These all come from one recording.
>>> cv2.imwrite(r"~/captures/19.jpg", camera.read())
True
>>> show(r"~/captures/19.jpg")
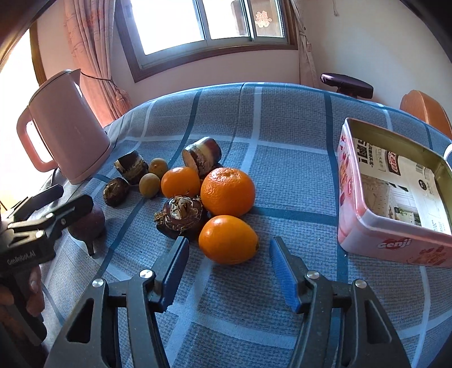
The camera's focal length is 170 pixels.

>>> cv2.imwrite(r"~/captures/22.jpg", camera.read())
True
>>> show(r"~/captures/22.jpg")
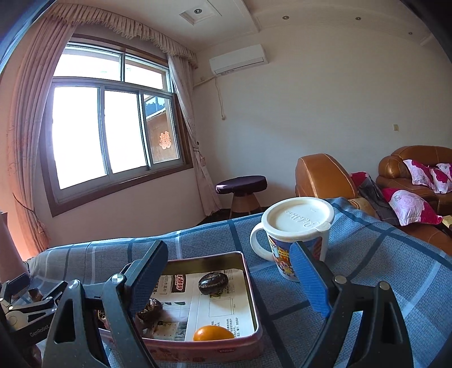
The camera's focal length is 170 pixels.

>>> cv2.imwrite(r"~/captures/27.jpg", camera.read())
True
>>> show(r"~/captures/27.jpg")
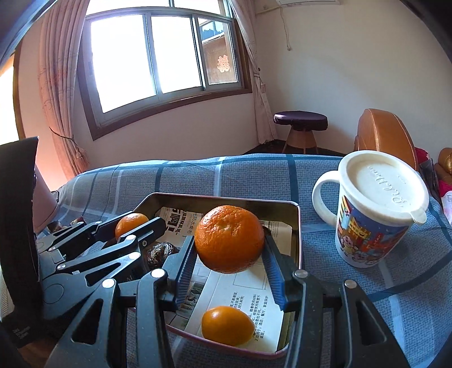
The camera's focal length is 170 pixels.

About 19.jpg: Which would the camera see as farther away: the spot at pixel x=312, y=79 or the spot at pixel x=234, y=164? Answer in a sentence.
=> I'd go with the spot at pixel x=312, y=79.
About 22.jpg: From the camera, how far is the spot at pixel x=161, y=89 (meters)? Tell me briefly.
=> Estimated at 1.828 m.
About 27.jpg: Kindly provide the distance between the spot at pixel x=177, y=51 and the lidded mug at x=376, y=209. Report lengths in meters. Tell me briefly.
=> Around 1.829 m, point to point.
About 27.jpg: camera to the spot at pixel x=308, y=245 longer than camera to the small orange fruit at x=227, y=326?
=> Yes
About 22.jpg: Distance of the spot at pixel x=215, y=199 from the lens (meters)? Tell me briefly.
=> Close to 2.519 m.
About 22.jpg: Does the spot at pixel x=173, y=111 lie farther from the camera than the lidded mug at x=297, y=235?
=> Yes
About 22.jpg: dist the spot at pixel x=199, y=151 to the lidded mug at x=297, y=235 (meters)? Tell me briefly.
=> ~2.302 m
